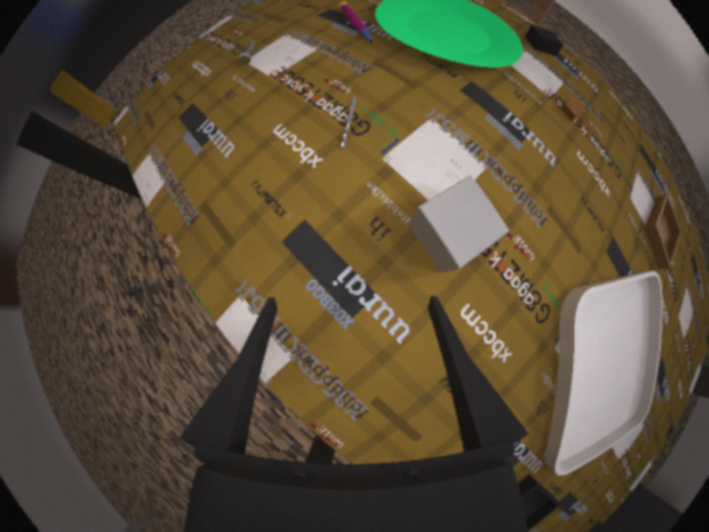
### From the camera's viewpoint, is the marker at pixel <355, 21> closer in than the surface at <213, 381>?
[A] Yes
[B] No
[A] Yes

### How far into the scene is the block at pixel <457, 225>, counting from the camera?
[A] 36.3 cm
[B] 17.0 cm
[B] 17.0 cm

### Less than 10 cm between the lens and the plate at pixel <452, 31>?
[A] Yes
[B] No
[B] No

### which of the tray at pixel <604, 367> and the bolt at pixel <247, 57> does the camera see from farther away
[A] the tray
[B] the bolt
[B] the bolt

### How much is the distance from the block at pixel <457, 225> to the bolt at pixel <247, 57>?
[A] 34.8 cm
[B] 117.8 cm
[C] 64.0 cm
[A] 34.8 cm

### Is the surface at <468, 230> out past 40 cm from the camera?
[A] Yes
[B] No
[B] No

